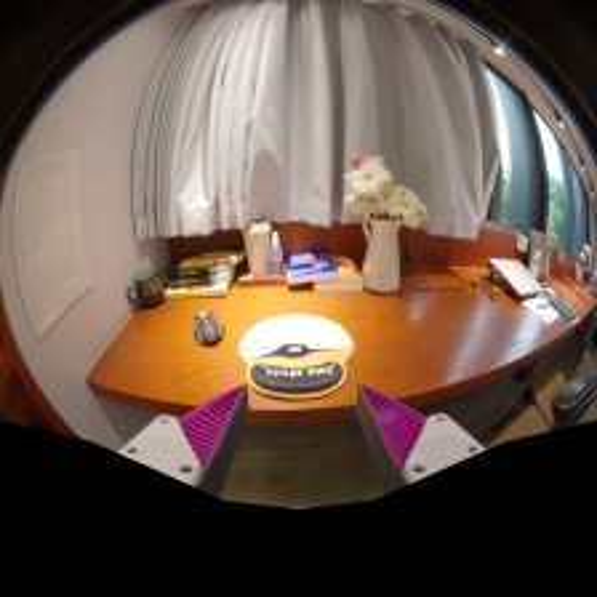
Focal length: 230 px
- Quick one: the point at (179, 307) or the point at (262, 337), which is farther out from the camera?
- the point at (179, 307)
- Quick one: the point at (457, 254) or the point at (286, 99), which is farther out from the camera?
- the point at (457, 254)
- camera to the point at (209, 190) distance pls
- around 55 cm
